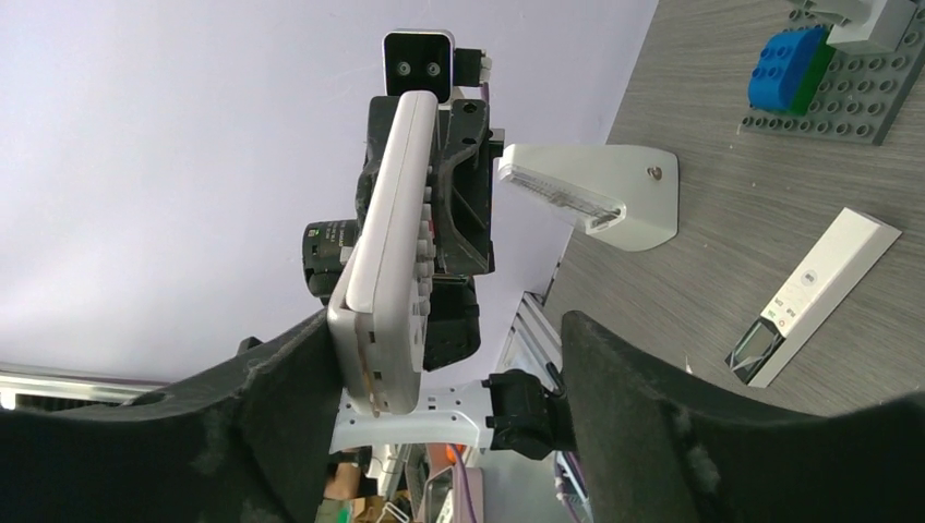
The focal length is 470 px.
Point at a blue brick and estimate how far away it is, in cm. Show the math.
Pixel: (785, 60)
Edges: (761, 52), (803, 75)
Apparent size = √((803 − 761)² + (75 − 52)²) = 48 px
Actual size ≈ 3.9 cm
Distance = focal length × actual size / apparent size = 470 × 3.9 / 48 = 38.2 cm
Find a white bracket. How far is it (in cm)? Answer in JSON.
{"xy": [611, 191], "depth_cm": 51.2}
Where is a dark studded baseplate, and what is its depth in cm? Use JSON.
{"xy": [862, 97], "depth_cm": 35.1}
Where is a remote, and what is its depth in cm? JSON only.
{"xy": [386, 263], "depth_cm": 12.6}
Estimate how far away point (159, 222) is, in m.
0.69
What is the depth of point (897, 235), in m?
0.32
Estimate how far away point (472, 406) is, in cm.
52.3
